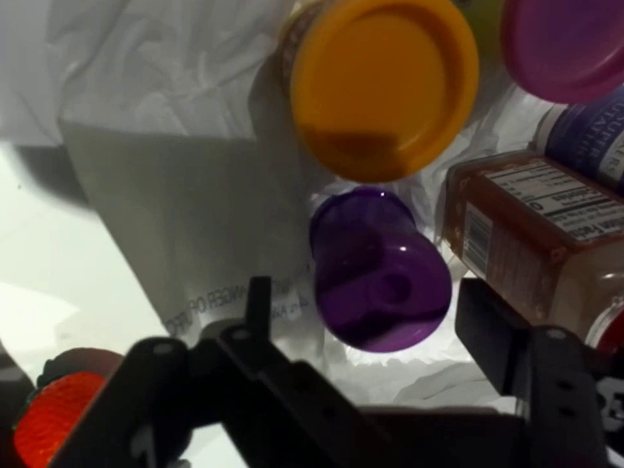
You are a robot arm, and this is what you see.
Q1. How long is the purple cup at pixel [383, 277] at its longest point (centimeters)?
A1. 6.4 cm

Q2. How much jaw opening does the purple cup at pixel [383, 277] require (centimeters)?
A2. 4.2 cm

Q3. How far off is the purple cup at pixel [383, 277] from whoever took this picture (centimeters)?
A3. 15.2 cm

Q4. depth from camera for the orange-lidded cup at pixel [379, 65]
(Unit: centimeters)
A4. 12.2 cm

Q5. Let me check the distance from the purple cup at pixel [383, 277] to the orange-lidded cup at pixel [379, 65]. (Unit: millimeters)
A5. 65 mm

